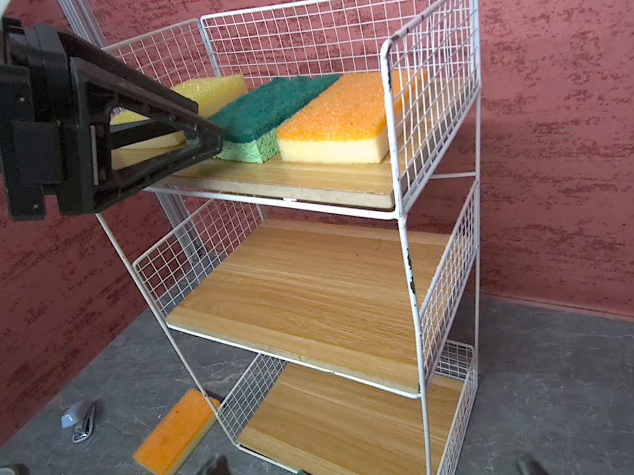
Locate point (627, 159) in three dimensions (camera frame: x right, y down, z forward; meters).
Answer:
(0.401, -0.094, 0.470)

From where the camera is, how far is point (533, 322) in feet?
1.997

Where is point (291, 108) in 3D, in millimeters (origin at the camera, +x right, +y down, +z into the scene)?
(-16, -86, 295)

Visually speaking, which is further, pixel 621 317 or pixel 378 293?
pixel 621 317

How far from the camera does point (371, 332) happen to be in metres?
0.349

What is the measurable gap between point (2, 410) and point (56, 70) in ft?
2.620

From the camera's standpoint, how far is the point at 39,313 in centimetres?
79.9

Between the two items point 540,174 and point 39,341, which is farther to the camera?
point 39,341

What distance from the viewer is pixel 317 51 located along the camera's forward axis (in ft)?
1.964

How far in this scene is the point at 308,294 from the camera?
415 mm

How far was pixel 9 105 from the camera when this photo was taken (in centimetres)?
17.6

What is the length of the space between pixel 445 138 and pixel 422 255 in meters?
0.175

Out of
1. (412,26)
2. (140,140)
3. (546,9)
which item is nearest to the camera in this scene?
(412,26)

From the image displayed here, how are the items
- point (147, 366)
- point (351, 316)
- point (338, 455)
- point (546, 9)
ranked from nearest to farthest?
point (351, 316), point (546, 9), point (338, 455), point (147, 366)

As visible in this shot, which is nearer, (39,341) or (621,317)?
(621,317)

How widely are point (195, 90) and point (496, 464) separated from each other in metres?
0.519

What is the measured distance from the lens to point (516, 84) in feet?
1.608

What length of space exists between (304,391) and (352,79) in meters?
0.449

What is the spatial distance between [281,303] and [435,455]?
0.901 feet

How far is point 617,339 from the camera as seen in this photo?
544mm

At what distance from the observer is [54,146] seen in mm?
192

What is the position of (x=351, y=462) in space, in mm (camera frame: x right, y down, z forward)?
(47, 274, 504)

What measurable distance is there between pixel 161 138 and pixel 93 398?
2.073 ft
